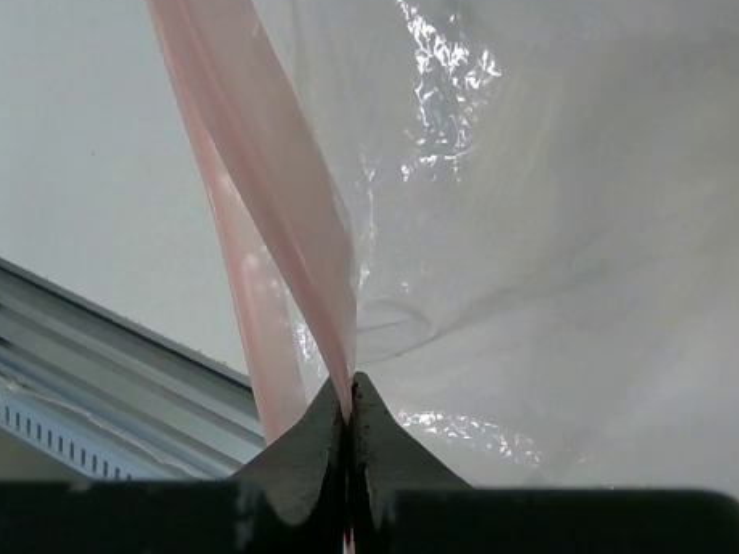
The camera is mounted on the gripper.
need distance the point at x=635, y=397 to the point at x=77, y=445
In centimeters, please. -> 37.2 cm
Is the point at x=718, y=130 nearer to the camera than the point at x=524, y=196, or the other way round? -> the point at x=718, y=130
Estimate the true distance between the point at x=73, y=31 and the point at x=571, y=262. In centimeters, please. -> 27.8 cm
